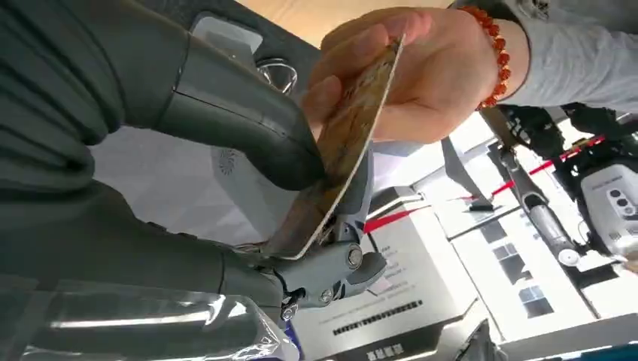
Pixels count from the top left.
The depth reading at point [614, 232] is 1.3 metres.
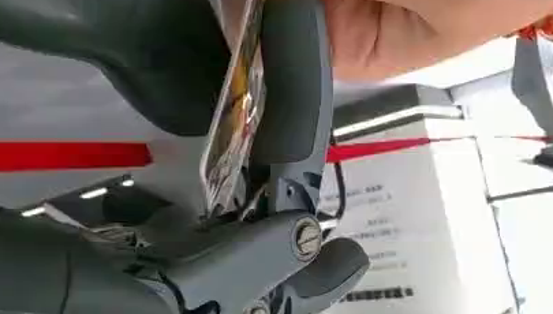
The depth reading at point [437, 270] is 5.1 metres.
